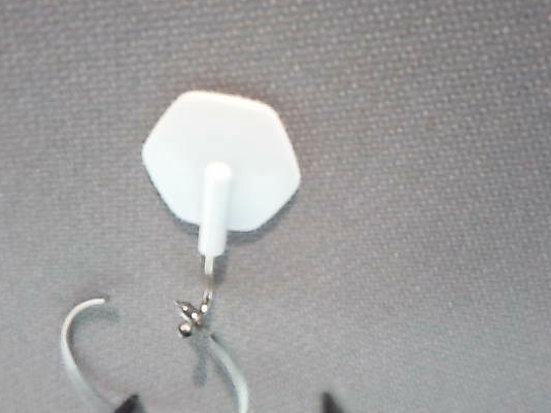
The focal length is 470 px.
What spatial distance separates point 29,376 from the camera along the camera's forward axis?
0.14 m

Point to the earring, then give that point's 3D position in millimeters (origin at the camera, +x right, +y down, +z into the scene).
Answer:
(196,382), at (-23, 51, 136)

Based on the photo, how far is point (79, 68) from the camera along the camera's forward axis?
0.293 feet

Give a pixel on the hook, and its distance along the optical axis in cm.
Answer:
(221, 166), 9.5 cm

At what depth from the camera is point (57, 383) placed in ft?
0.47

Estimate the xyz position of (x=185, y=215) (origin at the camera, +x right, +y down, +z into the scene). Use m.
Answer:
(-0.020, 0.002, 0.103)

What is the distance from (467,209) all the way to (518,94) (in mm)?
25

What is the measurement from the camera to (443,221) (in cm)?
10.0

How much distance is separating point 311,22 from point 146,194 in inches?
1.95

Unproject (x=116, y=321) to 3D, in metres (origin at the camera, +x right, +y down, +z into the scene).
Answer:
(-0.042, 0.031, 0.125)

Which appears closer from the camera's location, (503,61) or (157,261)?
(503,61)

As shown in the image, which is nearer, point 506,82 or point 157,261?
point 506,82

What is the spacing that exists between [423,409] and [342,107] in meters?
0.09

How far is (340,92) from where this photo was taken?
0.287 feet

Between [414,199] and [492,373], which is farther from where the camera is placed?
[492,373]

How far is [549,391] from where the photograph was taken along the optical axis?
0.12 meters

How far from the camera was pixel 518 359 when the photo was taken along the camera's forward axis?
0.391 ft

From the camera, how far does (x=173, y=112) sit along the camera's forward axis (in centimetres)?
9.0

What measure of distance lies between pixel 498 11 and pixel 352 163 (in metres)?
0.04

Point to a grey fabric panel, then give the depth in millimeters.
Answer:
[438, 125], 89 millimeters
